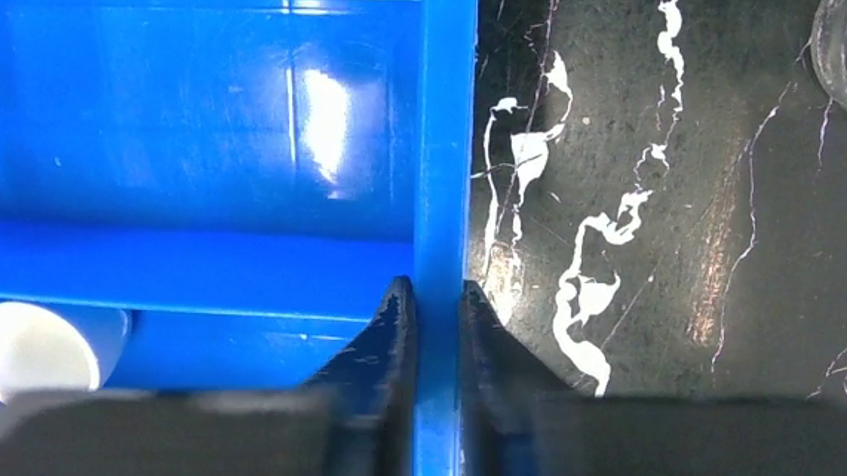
- Relative to my fingertips, how far to the side is the blue bin @ [221, 45]?
- 75 millimetres left.
- After a 200 millimetres push forward along its pointing axis, is the end effector still shy of the blue bin @ [221, 45]?
- Nope.
- I need to line up with the small white cylinder @ [22, 346]. How far sideways?
- 142 millimetres left.
